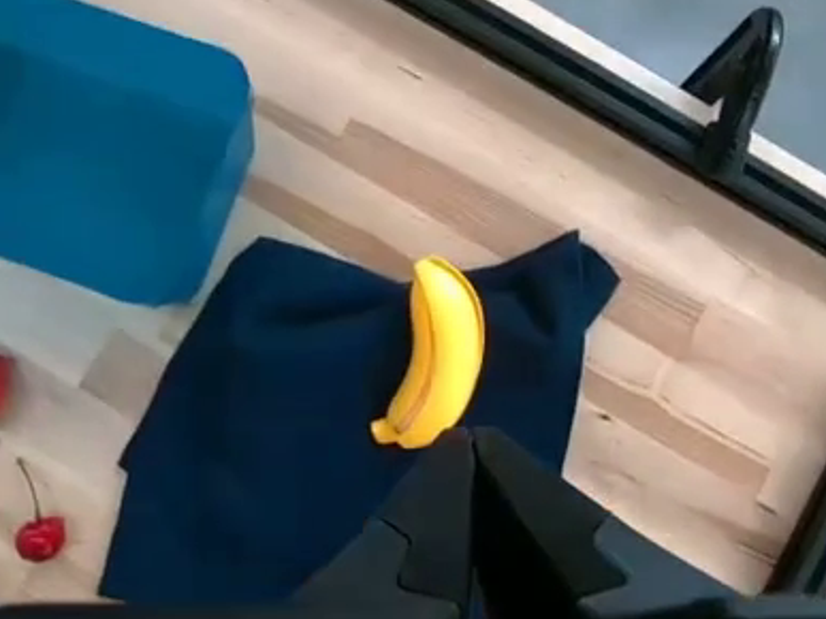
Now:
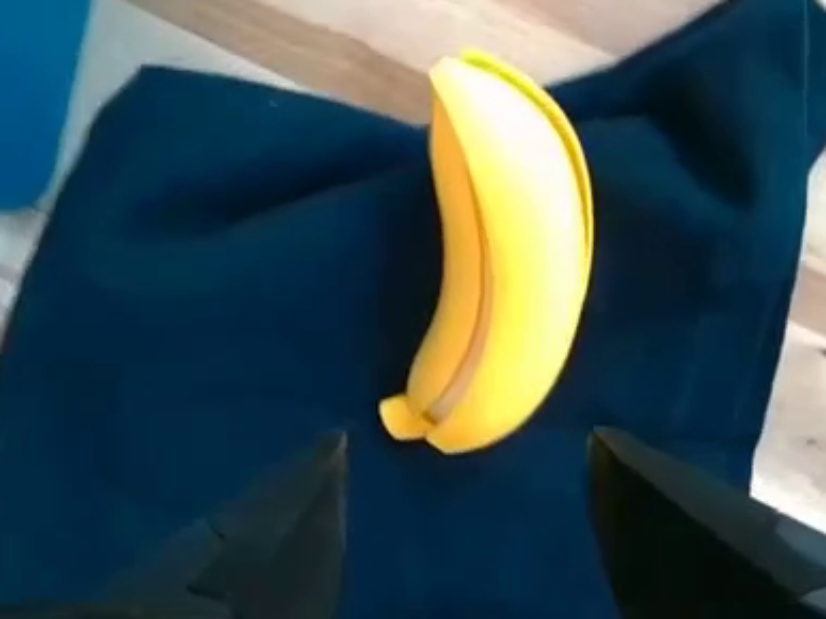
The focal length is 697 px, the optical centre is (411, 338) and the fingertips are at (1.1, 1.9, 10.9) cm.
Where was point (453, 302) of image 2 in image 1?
[414, 371]
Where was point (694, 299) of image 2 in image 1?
[531, 379]
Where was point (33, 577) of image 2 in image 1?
[159, 514]
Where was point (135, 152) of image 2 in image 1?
[260, 282]
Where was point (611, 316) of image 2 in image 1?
[491, 384]
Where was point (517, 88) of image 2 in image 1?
[453, 275]
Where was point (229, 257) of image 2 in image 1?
[306, 340]
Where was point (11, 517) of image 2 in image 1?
[153, 478]
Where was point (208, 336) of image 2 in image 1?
[286, 381]
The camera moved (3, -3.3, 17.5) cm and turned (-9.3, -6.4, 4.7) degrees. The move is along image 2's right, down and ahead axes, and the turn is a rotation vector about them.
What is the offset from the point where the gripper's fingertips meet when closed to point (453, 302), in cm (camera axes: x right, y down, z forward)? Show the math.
Same point in image 1: (414, 371)
Lens distortion: small
Without the rotation = (414, 371) rotated by (9.3, 6.4, -4.7) degrees = (491, 254)
Disparity in y = 254 − 302 = -48 px
Pixels from centre = 254 − 338 = -84 px
Depth = (focal length × move down − pixels from centre × move ahead) / disparity = (697 × (-3.3) − (-84) × 17.5) / (-48) = (-2300.1 − (-1470)) / (-48) = -830.1 / (-48) = 17.3 cm
Right of the camera = (x − centre x) × depth / focal length = (453 − 411) × 17.3 / 697 = 1.0 cm
Down from the camera = (y − centre y) × depth / focal length = (302 − 338) × 17.3 / 697 = -0.9 cm
From the fingertips = (right, down, depth) − fingertips = (1.0, -0.9, 17.3) − (1.1, 1.9, 10.9) = (-0.1, -2.8, 6.4) cm
Would closing now pinch that exact spot? no
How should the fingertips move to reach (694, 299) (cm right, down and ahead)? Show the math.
Same point in image 1: (531, 379)
Lens distortion: small
Without the rotation = (531, 379) rotated by (9.3, 6.4, -4.7) degrees = (612, 252)
Disparity in x = 612 − 694 = -82 px
Pixels from centre = 612 − 411 = 201 px
Depth = (focal length × move right − pixels from centre × move ahead) / disparity = (697 × 3 − 201 × 17.5) / (-82) = (2091 − 3517.5) / (-82) = -1426.5 / (-82) = 17.4 cm
Right of the camera = (x − centre x) × depth / focal length = (694 − 411) × 17.4 / 697 = 7.1 cm
Down from the camera = (y − centre y) × depth / focal length = (299 − 338) × 17.4 / 697 = -1.0 cm
From the fingertips = (right, down, depth) − fingertips = (7.1, -1.0, 17.4) − (1.1, 1.9, 10.9) = (6.0, -2.9, 6.5) cm
Would closing now pinch that exact spot? no
